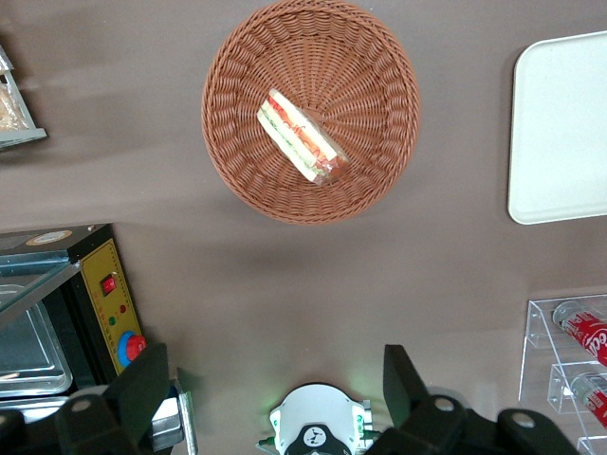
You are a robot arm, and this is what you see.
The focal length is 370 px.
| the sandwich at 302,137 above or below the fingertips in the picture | above |
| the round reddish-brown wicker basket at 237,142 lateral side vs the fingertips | left |
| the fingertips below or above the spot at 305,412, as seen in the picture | above |
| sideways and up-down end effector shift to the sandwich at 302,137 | 0.4 inches right and 4.7 inches up |
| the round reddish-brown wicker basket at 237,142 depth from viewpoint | 21.4 inches |
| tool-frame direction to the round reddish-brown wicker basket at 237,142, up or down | up |
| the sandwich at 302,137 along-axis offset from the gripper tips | 12.5 inches |
